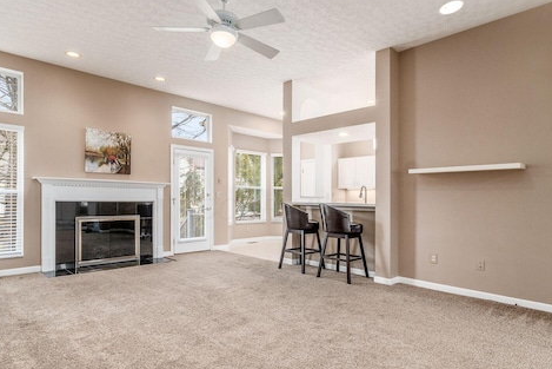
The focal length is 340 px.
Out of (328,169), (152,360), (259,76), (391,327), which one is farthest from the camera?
(328,169)

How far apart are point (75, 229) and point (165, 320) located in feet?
9.73

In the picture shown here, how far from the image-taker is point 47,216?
4.83m

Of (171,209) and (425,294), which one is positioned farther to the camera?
(171,209)

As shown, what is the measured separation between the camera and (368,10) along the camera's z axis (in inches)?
142

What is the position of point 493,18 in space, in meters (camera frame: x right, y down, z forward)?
(2.31, -1.75, 3.74)

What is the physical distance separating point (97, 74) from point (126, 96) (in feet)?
1.76

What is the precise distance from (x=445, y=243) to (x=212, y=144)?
4813 mm

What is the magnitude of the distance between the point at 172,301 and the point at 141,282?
1021mm

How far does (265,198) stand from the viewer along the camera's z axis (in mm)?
9046

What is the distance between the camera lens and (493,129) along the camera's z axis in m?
3.72

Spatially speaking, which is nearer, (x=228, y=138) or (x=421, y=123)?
(x=421, y=123)

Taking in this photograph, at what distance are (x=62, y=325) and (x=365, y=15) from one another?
4.17 metres

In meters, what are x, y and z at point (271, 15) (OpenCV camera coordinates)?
(-0.04, -1.43, 2.99)

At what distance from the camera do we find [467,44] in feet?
13.1

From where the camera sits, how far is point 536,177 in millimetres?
3418

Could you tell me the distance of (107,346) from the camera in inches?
93.7

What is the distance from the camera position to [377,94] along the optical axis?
14.9 feet

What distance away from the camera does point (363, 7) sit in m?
3.57

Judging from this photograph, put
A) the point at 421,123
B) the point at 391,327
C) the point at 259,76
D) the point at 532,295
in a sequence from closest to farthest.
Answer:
the point at 391,327 < the point at 532,295 < the point at 421,123 < the point at 259,76

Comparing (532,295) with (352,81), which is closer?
(532,295)

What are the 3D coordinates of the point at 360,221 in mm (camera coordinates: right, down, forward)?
(1211, 534, 4814)

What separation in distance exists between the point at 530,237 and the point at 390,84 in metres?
2.36
